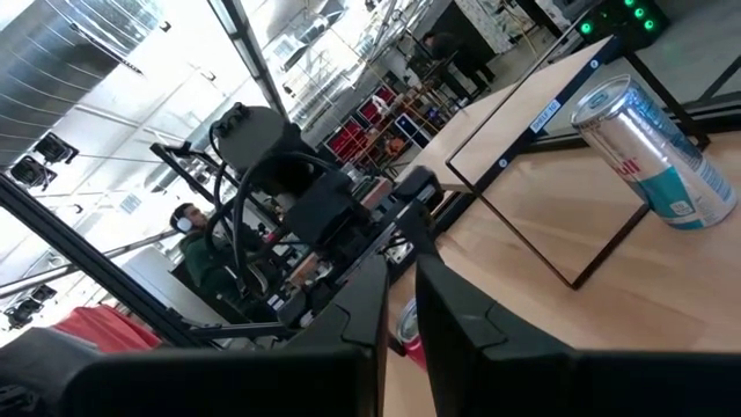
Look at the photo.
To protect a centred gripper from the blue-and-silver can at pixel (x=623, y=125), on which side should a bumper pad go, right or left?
right
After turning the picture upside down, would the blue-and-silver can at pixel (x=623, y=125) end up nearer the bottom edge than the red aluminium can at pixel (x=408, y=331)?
yes
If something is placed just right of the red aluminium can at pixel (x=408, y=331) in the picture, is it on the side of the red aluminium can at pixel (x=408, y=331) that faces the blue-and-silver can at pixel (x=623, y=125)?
yes
